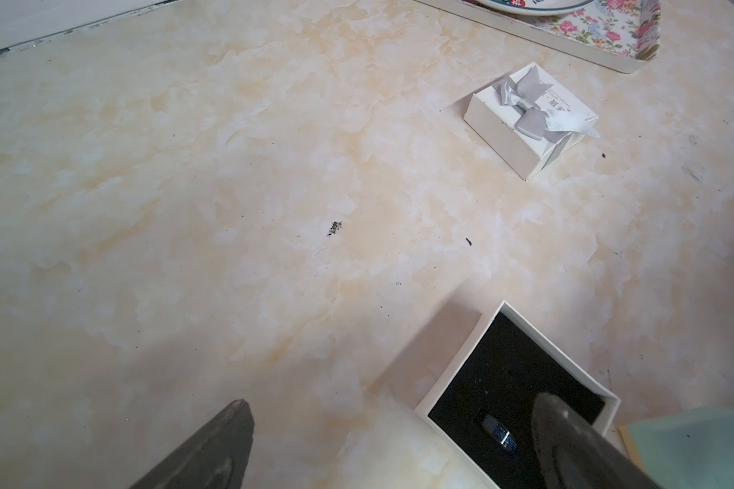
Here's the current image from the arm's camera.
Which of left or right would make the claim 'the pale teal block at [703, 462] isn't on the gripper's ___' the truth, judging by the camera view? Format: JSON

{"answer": "left"}

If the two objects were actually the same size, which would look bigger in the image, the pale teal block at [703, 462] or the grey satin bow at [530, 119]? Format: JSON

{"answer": "the pale teal block"}

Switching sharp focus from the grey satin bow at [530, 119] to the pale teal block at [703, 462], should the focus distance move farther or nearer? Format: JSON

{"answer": "nearer"}

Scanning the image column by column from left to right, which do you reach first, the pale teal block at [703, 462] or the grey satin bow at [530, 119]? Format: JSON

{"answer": "the grey satin bow"}

